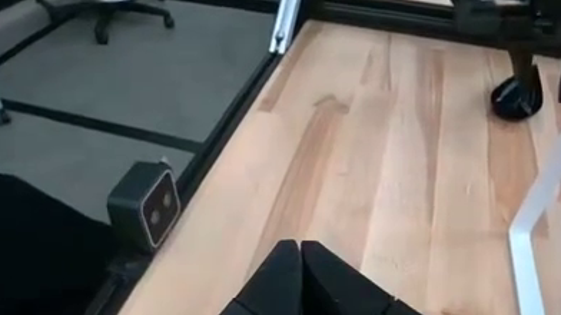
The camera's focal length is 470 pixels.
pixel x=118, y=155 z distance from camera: 66.5 in.
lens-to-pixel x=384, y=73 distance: 21.4 in.
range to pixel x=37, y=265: 21.6 in.
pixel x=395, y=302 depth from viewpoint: 2.9 in.
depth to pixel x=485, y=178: 16.0 in.
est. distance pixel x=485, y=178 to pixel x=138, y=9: 102.1 in.
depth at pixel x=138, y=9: 104.5 in.
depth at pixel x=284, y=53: 22.6 in.
